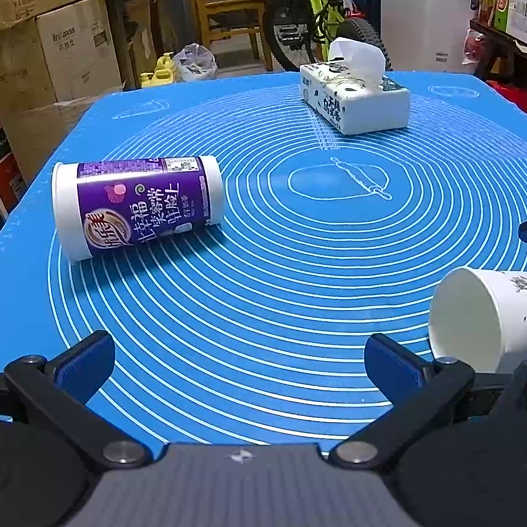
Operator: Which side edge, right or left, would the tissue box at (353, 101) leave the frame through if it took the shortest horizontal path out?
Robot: right
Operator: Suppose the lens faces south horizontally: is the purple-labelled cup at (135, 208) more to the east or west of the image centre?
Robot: east
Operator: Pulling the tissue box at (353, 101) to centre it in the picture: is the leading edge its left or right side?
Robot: left
